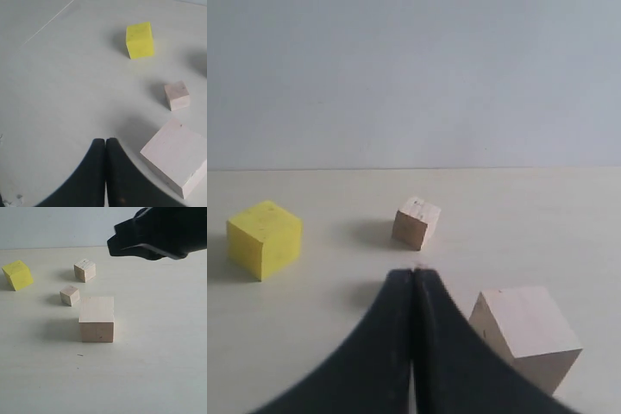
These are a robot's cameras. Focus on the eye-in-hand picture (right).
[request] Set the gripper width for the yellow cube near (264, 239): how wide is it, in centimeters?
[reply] roughly 9.4 centimeters
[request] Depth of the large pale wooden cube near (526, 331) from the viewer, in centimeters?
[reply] 41.3 centimeters or so.
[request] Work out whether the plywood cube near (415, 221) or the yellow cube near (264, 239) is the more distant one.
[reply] The plywood cube is further away.
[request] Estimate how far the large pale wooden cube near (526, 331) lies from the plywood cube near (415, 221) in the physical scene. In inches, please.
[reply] It's about 8.7 inches.
